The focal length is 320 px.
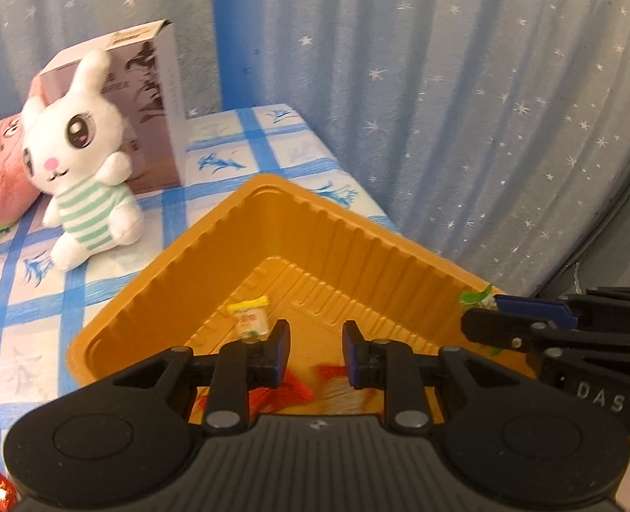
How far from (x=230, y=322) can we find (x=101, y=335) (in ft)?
0.345

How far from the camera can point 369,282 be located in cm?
25.1

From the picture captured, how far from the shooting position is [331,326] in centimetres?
25.3

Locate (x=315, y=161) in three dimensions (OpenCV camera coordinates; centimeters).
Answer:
(0.0, -11.9, 39.5)

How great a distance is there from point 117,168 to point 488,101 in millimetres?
670

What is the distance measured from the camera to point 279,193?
0.255m

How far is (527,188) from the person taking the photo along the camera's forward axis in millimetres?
791

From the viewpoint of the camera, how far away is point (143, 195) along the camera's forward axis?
0.341 m

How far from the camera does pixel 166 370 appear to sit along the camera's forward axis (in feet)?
0.258

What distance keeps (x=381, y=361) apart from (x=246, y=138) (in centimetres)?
40.9

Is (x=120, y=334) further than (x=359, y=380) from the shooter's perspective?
Yes

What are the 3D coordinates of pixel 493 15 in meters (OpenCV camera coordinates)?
(0.326, -0.438, 0.395)

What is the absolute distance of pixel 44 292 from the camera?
244 millimetres

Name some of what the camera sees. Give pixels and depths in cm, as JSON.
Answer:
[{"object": "yellow-topped candy", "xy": [252, 317], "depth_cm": 23.8}]

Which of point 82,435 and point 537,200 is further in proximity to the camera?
point 537,200

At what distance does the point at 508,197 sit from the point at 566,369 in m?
0.866

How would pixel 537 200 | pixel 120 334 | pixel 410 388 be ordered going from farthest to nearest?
pixel 537 200
pixel 120 334
pixel 410 388

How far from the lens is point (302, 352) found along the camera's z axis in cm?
23.8
